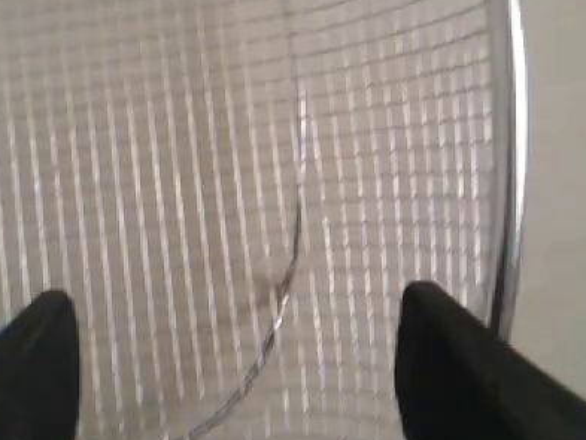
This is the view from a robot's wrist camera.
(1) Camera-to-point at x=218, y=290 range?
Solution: 9.4 inches
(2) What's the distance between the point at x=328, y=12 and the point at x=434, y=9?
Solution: 1.3 inches
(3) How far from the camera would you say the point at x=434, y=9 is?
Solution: 9.2 inches
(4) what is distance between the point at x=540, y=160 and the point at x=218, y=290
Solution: 4.3 inches
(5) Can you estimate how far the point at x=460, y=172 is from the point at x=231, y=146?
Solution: 2.9 inches
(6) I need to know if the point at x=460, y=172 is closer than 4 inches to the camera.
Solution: no
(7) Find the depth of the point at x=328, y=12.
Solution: 9.2 inches
